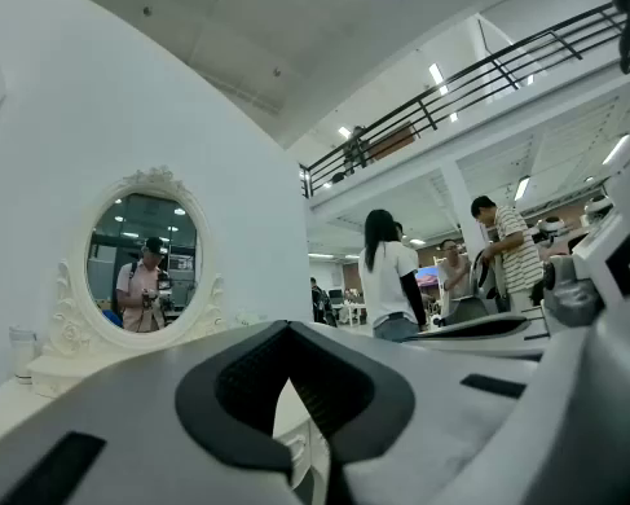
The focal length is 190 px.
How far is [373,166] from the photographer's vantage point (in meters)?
2.996

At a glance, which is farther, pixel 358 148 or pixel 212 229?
pixel 358 148

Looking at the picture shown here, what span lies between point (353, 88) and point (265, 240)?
464.2 cm

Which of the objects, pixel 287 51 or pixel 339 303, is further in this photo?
pixel 339 303

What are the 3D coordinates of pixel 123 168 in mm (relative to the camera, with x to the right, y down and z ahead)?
(-739, -307, 497)

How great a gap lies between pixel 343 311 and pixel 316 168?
4.609 meters

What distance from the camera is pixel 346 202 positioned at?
140.62 inches

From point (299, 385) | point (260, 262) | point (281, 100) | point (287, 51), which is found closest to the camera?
point (299, 385)

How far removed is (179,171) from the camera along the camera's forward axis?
2.279 feet

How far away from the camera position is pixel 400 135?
117.26 inches

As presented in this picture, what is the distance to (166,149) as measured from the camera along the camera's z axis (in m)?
0.649

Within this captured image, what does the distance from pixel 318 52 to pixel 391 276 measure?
4.856m

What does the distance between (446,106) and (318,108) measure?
9.710 ft

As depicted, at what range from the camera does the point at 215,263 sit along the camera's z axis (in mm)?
758

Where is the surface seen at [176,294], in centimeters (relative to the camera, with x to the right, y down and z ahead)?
(-53.5, 18.2, 65.3)

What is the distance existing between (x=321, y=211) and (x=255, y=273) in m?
3.167

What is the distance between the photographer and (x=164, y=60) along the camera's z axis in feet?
2.062

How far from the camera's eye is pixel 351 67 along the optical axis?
10.746 feet

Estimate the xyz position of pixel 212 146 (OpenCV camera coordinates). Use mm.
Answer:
(-538, -558, 852)

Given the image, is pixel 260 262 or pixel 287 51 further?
pixel 287 51

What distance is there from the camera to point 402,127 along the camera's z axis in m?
2.789

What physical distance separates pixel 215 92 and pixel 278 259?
3.874ft

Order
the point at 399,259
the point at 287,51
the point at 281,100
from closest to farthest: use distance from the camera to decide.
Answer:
the point at 399,259, the point at 287,51, the point at 281,100
